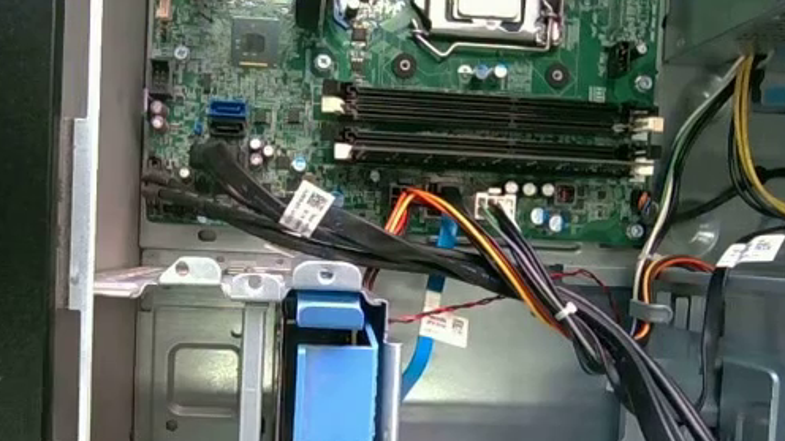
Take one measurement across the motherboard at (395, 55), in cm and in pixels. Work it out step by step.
Real size ≈ 24.4 cm
Edges: (149, 47), (655, 65)
Size in pixels = √((655 − 149)² + (65 − 47)²) = 506 px
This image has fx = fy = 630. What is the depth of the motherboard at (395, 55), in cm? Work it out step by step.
Distance from the camera = focal length × real size ÷ size in pixels = 630 × 24.4 ÷ 506 = 30.4 cm
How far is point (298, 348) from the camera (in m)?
0.160
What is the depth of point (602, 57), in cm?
30.3
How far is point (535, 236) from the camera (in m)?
0.305
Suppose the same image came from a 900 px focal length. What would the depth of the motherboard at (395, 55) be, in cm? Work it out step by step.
Distance from the camera = focal length × real size ÷ size in pixels = 900 × 24.4 ÷ 506 = 43.4 cm
